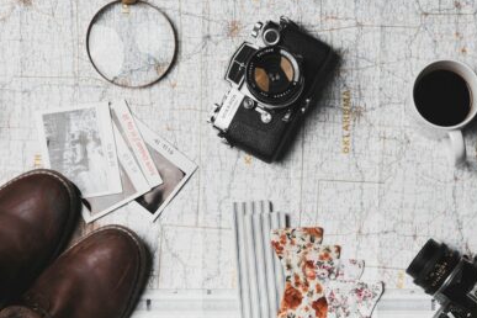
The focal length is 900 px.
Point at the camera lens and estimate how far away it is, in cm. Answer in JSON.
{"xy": [274, 77], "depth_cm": 94.0}
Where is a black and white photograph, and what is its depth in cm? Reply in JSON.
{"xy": [168, 171], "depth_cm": 98.7}
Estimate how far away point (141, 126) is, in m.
0.99
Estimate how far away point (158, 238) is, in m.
0.99
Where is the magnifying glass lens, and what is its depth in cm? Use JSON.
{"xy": [131, 43], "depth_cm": 99.2}
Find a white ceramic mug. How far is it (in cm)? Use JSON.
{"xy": [455, 128], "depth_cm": 91.5}
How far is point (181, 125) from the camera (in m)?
0.99
